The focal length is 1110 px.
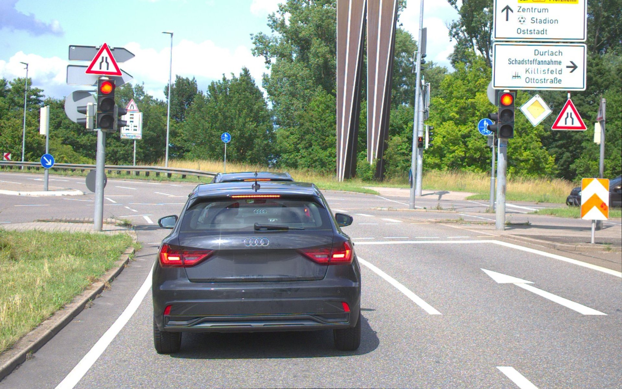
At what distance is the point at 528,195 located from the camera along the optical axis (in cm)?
5480

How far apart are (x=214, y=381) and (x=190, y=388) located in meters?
0.36

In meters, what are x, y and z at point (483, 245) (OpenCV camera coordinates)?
(3.39, 1.05, 21.52)

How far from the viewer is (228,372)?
8.50m

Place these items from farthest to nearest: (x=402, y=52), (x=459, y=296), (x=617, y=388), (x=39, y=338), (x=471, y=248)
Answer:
1. (x=402, y=52)
2. (x=471, y=248)
3. (x=459, y=296)
4. (x=39, y=338)
5. (x=617, y=388)

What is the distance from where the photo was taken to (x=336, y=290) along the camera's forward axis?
8.75 metres

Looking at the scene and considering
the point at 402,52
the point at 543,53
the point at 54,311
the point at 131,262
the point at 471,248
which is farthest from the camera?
the point at 402,52

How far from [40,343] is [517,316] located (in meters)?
4.98

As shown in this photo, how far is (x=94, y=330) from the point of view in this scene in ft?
34.8

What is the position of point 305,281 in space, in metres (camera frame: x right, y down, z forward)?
(-0.02, 0.71, 8.77)

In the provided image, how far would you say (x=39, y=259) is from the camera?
16.2m

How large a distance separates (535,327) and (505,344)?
47.5 inches

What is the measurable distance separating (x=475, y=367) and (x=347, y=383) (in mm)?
1199

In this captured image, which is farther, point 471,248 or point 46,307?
point 471,248

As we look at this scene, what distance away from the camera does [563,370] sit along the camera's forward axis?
854 cm

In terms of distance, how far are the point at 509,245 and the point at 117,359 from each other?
522 inches

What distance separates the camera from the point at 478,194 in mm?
52564

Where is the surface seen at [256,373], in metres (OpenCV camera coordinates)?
(-0.40, 1.38, 8.42)

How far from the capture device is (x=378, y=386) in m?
7.91

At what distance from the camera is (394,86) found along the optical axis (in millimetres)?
66608

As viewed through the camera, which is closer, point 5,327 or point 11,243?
point 5,327

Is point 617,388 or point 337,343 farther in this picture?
point 337,343

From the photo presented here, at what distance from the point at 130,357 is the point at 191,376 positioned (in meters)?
0.97
